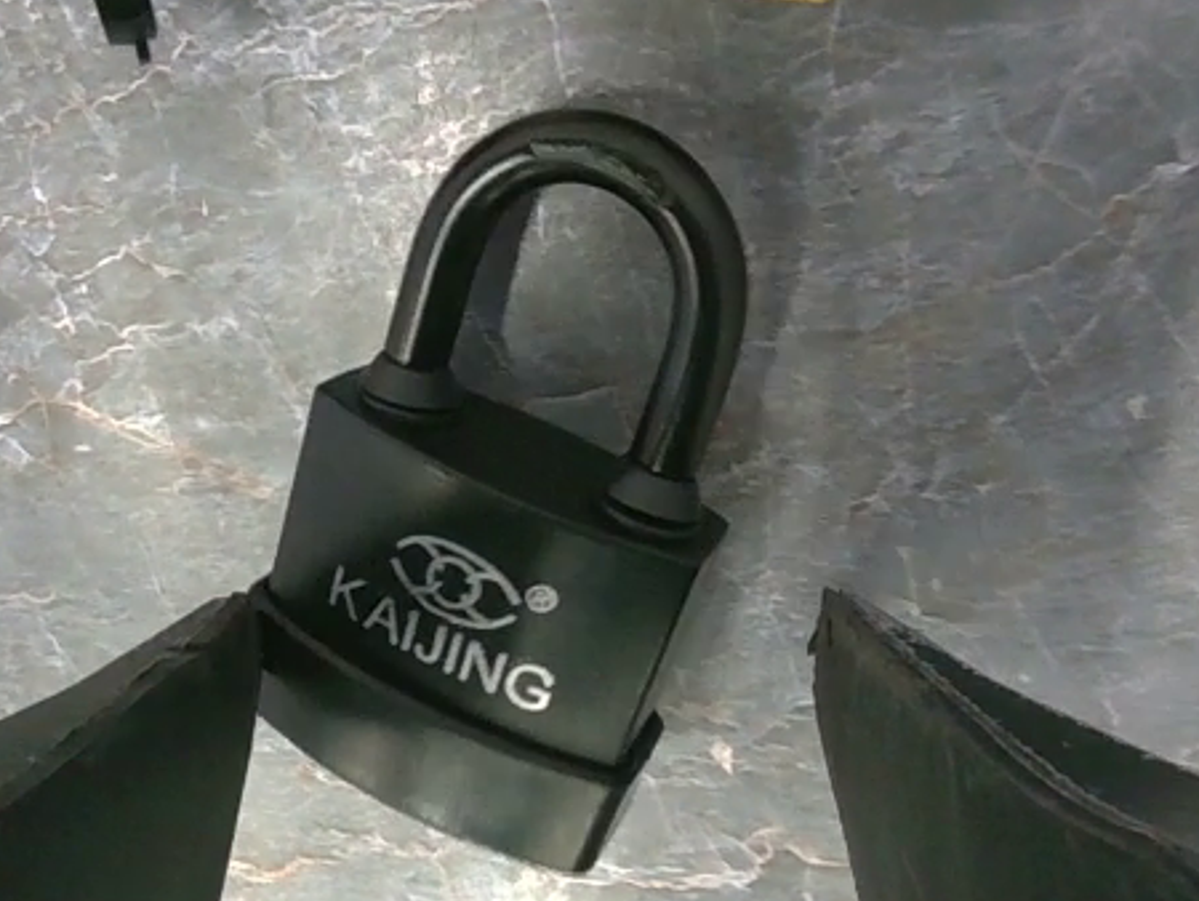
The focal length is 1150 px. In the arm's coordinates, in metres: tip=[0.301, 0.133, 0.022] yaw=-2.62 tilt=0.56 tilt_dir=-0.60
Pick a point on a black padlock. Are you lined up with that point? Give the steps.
Black padlock: at (491, 547)
Spot straight below the gripper: (537, 618)
Offset right in the picture ≈ -0.001 m
Offset up in the picture ≈ 0.017 m
Picture right, in the arm's axes = (cos(yaw), sin(yaw)) = (cos(-2.62), sin(-2.62)) = (-0.867, -0.498)
Picture up, in the arm's axes = (-sin(yaw), cos(yaw)) = (0.498, -0.867)
Move = offset right × picture right + offset up × picture up = -0.001 × (-0.867, -0.498) + 0.017 × (0.498, -0.867) = (0.009, -0.014) m
Goal = tip + move = (0.301, 0.133) + (0.009, -0.014) = (0.310, 0.119) m
Distance to move = √(0.009² + (-0.014)²) = 0.017 m
Lined up (within 0.02 m)? 0.017 < 0.02, so yes
